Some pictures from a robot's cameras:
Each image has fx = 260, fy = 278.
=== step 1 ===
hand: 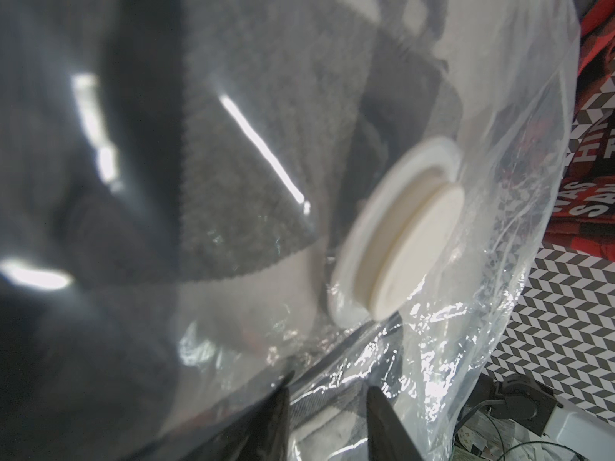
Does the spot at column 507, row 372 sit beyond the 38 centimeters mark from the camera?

yes

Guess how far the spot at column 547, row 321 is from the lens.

60 centimeters

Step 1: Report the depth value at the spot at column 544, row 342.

62 centimeters

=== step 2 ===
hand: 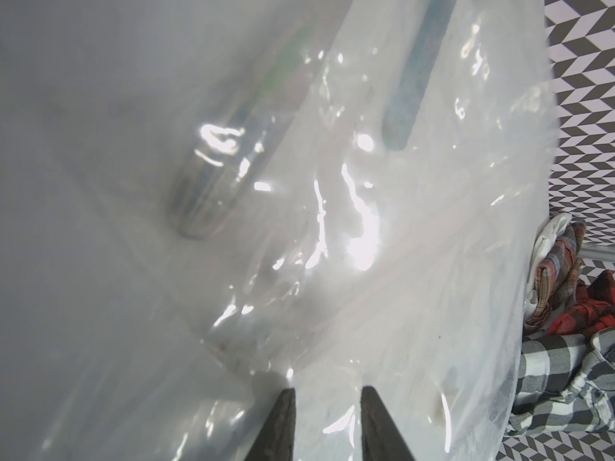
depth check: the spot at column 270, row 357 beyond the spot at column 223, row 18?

yes

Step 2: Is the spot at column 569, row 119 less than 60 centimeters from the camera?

yes

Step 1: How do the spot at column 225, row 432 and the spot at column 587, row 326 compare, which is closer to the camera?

the spot at column 225, row 432

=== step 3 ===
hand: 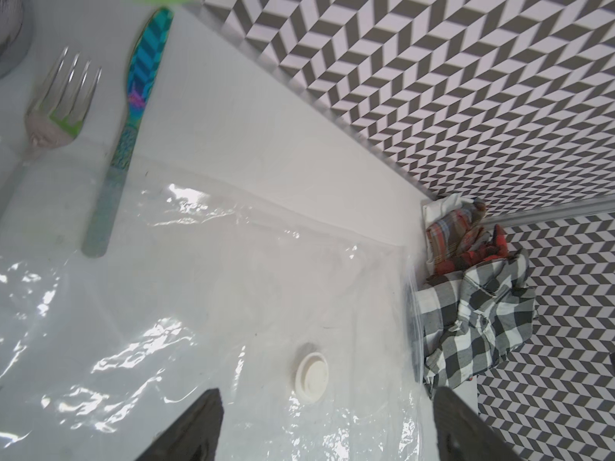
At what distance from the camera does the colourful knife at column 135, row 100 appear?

24 centimeters

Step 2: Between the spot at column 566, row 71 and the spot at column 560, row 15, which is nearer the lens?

the spot at column 560, row 15

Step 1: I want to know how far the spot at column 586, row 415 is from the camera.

37 centimeters

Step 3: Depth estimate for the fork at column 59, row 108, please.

21 centimeters

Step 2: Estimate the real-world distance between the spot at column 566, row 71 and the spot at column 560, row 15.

8 centimeters

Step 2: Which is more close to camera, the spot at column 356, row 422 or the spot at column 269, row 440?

the spot at column 269, row 440

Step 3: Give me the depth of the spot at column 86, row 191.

21 centimeters

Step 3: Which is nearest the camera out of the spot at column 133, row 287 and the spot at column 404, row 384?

the spot at column 133, row 287

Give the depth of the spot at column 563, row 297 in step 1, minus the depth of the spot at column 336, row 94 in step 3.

18 centimeters

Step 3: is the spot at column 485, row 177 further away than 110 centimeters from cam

no

